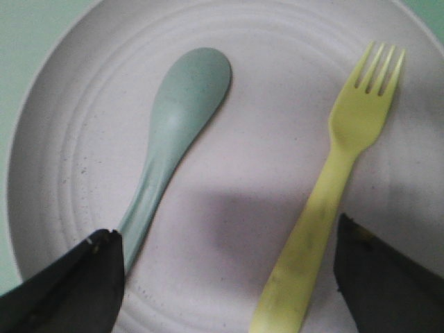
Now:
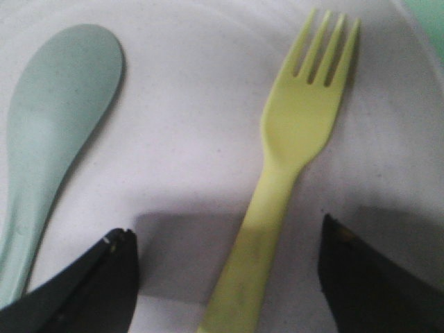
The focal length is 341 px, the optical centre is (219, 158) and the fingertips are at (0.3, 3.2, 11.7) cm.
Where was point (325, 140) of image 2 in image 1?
[377, 134]
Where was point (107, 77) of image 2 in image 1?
[220, 83]
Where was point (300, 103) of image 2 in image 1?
[360, 106]
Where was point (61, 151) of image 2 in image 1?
[187, 131]
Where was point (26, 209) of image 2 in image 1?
[157, 171]
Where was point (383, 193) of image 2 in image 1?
[421, 181]
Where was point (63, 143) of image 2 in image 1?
[189, 126]
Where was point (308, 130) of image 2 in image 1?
[365, 126]
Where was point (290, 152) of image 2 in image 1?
[350, 141]
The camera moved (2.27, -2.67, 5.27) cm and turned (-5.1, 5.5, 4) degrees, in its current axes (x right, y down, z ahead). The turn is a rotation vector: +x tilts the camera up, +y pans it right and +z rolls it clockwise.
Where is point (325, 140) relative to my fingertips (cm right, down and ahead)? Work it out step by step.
Same point in image 1: (377, 134)
Lens distortion: small
Corrected for the turn = (377, 134) rotated by (5.1, -5.5, -4) degrees = (337, 95)
Parallax in y = 95 − 140 = -45 px
Pixels from centre = 95 − 158 = -63 px
Depth = (focal length × move down − pixels from centre × move ahead) / parallax = (341 × (-2.67) − (-63) × 5.27) / (-45) = (-910.47 − (-332.01)) / (-45) = -578.46 / (-45) = 12.9 cm
Right of the camera = (x − centre x) × depth / focal length = (325 − 219) × 12.9 / 341 = 4.0 cm
Down from the camera = (y − centre y) × depth / focal length = (140 − 158) × 12.9 / 341 = -0.7 cm
Offset = (right, down, depth) − fingertips = (4.0, -0.7, 12.9) − (0.3, 3.2, 11.7) = (3.7, -3.9, 1.2) cm
Between the fingers? no
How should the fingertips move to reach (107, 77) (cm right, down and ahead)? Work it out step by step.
Same point in image 1: (220, 83)
Lens distortion: small
Corrected for the turn = (220, 83) rotated by (5.1, -5.5, -4) degrees = (180, 51)
Parallax in x = 180 − 107 = 73 px
Pixels from centre = 180 − 219 = -39 px
Depth = (focal length × move right − pixels from centre × move ahead) / parallax = (341 × 2.27 − (-39) × 5.27) / 73 = (774.07 − (-205.53)) / 73 = 979.6 / 73 = 13.4 cm
Right of the camera = (x − centre x) × depth / focal length = (107 − 219) × 13.4 / 341 = -4.4 cm
Down from the camera = (y − centre y) × depth / focal length = (77 − 158) × 13.4 / 341 = -3.2 cm
Offset = (right, down, depth) − fingertips = (-4.4, -3.2, 13.4) − (0.3, 3.2, 11.7) = (-4.7, -6.4, 1.7) cm
Between the fingers? no
